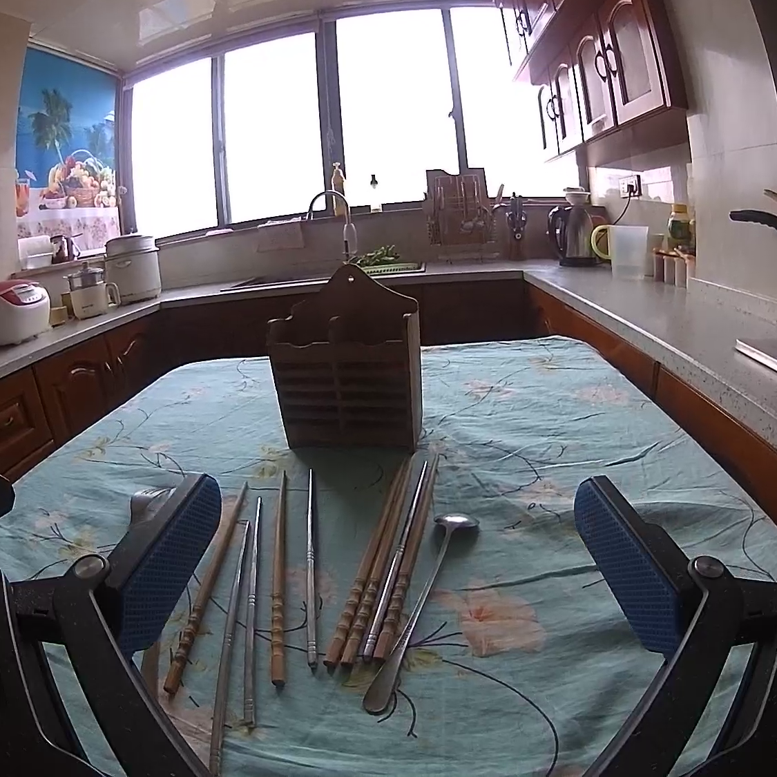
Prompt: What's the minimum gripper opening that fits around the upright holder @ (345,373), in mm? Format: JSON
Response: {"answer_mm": 143}

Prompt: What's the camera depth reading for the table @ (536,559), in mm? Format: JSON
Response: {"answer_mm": 239}

